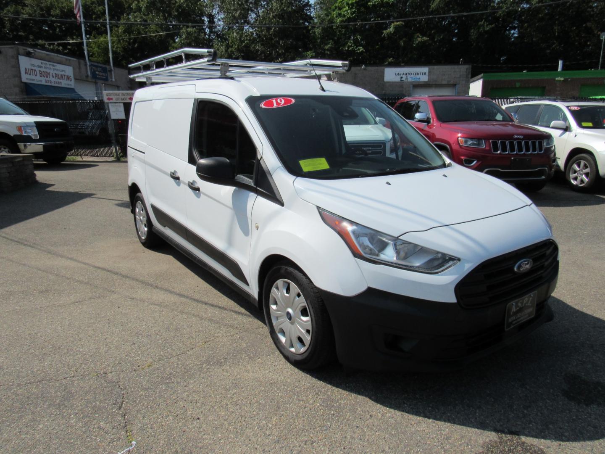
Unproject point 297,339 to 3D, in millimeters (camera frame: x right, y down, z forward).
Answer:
(-32, 736, 2961)

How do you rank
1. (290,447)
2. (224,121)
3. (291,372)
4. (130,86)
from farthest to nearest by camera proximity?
(130,86) → (224,121) → (291,372) → (290,447)

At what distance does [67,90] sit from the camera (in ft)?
84.7

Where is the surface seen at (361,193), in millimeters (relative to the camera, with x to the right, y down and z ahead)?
(378, -214, 2896)

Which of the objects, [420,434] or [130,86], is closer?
[420,434]

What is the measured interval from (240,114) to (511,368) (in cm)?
262

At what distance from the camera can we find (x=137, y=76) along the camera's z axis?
5.74m

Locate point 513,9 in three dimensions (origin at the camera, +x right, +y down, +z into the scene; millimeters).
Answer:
(19186, -19721, 41094)

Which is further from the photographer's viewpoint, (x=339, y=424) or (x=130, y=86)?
(x=130, y=86)

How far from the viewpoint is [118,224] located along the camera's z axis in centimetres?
705

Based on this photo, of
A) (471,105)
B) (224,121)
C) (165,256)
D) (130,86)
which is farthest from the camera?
(130,86)

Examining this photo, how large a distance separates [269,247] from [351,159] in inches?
38.9

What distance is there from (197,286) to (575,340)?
10.8 feet

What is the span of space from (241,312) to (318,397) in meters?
1.39

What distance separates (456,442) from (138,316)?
2.74 metres

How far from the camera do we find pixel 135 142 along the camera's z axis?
5.52 meters

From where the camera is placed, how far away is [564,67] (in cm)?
4606

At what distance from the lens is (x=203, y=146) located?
3.94m

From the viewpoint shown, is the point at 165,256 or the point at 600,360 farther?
the point at 165,256

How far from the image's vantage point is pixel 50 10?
43.6 metres

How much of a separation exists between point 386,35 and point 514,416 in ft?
136

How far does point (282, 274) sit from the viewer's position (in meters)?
2.92

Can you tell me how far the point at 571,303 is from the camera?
12.9ft
